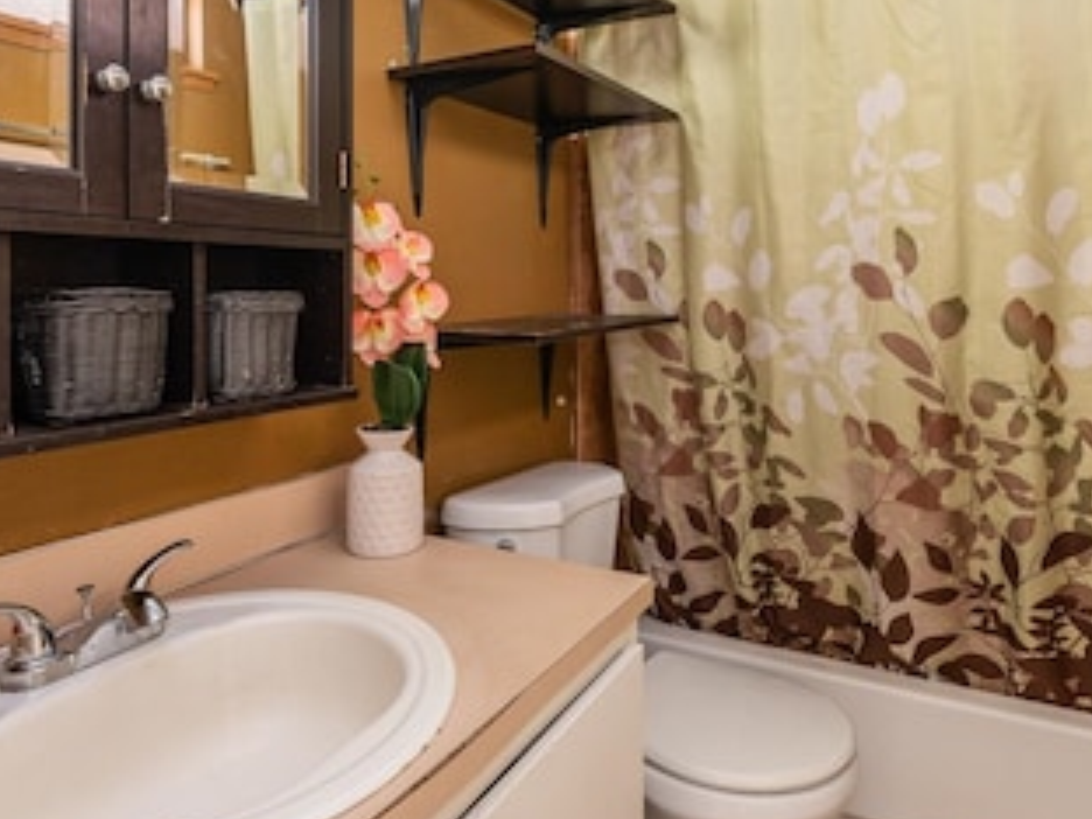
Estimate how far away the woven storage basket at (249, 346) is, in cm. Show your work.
Endpoints: (253, 289), (253, 401)
Physical span ≈ 13.2 cm
Apparent span = 401 − 289 = 112 px
Focal length ≈ 810 px
Depth = focal length × physical span ÷ apparent span = 810 × 13.2 ÷ 112 = 95.5 cm
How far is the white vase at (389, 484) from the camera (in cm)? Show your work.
Endpoints: (383, 427), (383, 558)
Physical span ≈ 19.2 cm
Apparent span = 558 − 427 = 131 px
Depth = focal length × physical span ÷ apparent span = 810 × 19.2 ÷ 131 = 118.7 cm
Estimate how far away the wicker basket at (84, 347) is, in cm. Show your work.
Endpoints: (13, 355), (168, 355)
Physical span ≈ 15.0 cm
Apparent span = 168 − 13 = 155 px
Depth = focal length × physical span ÷ apparent span = 810 × 15.0 ÷ 155 = 78.4 cm
